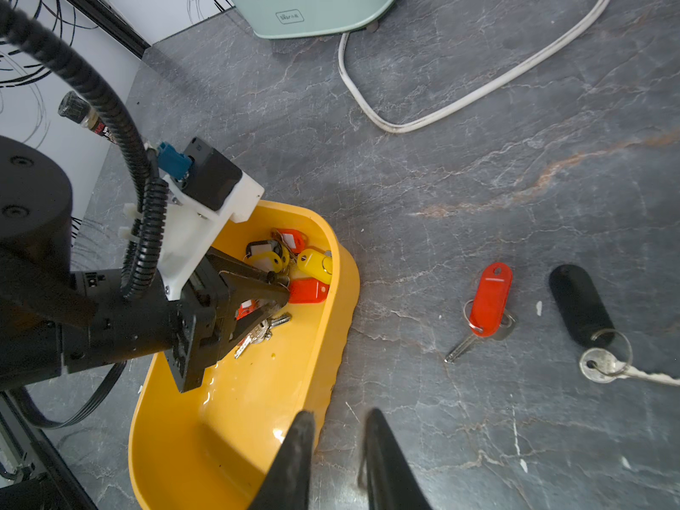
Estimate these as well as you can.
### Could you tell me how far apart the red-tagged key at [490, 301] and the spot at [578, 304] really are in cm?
4.8

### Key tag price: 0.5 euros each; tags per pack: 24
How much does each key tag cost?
0.5 euros

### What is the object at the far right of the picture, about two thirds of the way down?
It is a silvery key on a ring with a black tag.

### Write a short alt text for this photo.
A robot arm reaches into a yellow bin of tagged keys, with more tagged keys lying on a grey marbled surface.

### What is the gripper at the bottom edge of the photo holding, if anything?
Nothing, it's empty

